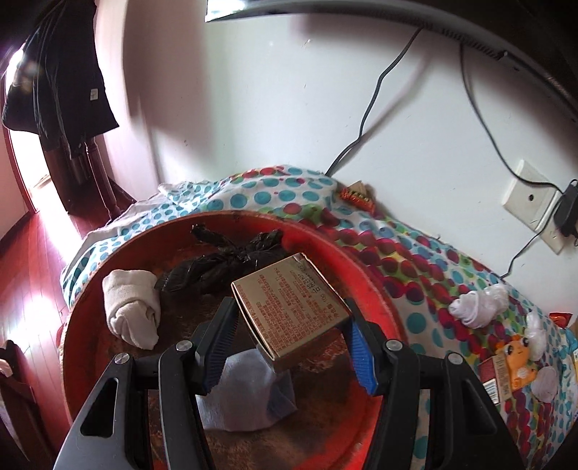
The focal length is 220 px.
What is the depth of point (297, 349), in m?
0.09
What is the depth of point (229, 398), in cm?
12.2
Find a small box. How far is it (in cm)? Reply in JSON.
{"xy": [292, 310], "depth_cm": 9.7}
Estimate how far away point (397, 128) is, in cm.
26.9
